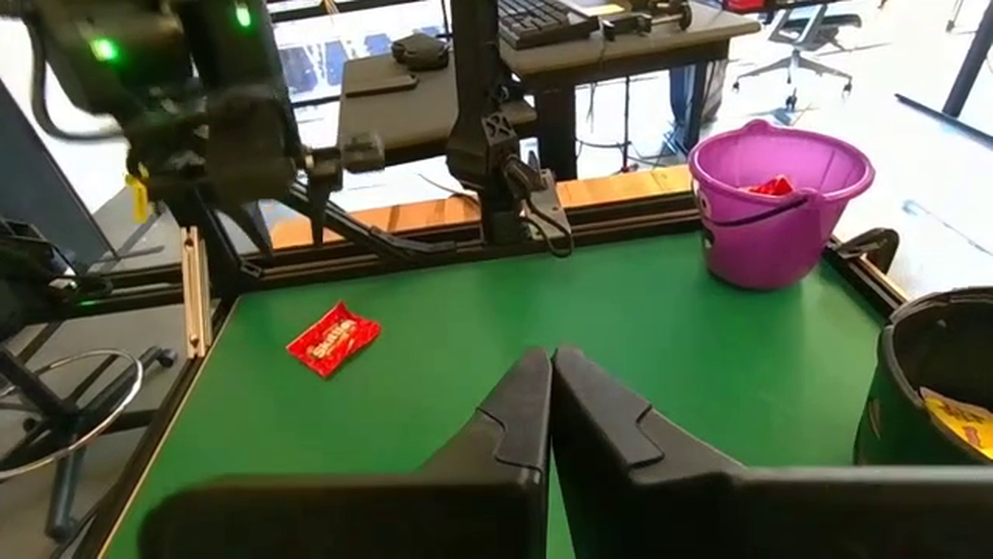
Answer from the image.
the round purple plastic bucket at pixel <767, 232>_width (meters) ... 0.159
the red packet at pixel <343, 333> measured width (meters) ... 0.079
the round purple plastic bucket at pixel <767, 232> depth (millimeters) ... 476
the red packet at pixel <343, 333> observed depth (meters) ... 0.561
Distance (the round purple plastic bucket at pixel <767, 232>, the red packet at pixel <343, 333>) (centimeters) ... 45.0
